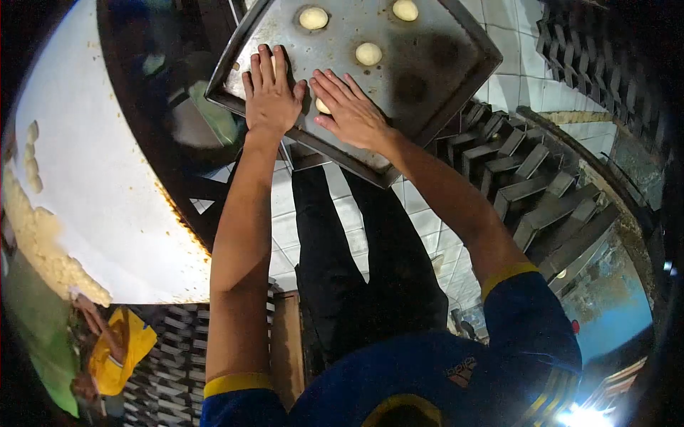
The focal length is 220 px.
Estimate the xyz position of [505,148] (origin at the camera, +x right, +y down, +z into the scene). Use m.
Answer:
(0.590, -0.246, 0.609)

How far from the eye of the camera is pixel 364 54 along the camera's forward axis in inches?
13.21

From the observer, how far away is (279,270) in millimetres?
1646

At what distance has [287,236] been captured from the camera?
1.45 metres

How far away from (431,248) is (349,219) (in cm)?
80.6

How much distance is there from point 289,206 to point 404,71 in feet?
3.41

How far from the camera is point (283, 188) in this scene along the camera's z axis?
1202 mm

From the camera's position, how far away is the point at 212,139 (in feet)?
1.59

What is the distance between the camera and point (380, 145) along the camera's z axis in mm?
386

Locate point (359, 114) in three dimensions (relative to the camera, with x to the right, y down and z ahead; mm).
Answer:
(33, -193, 388)

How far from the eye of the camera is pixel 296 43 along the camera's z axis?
0.32 meters

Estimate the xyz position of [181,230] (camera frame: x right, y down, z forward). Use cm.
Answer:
(-25.7, 2.3, 28.7)

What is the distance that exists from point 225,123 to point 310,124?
24.8cm

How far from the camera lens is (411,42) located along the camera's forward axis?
13.13 inches

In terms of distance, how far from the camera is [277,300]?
174.3 centimetres

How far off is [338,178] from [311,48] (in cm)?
93.4

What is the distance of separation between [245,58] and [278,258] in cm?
139.5
